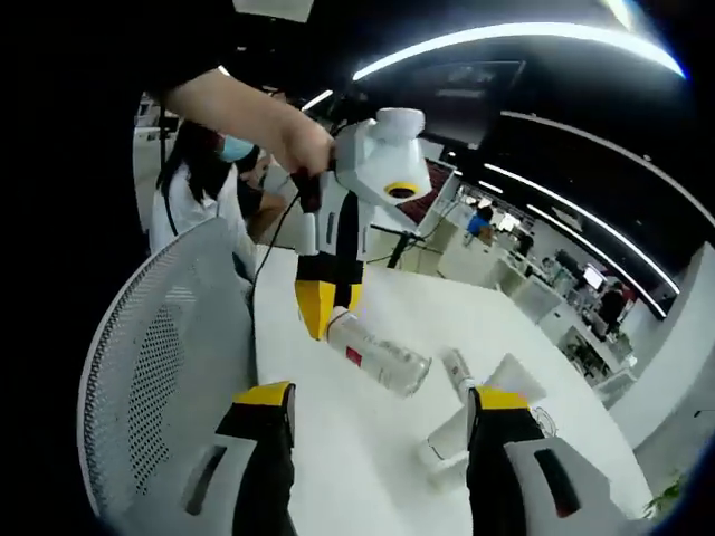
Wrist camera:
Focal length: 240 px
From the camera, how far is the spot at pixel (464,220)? 323.0 centimeters.
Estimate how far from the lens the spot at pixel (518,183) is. 462.0 centimeters.
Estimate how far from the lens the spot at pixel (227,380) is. 22.6 centimeters.
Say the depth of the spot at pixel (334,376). 32.1 centimeters.
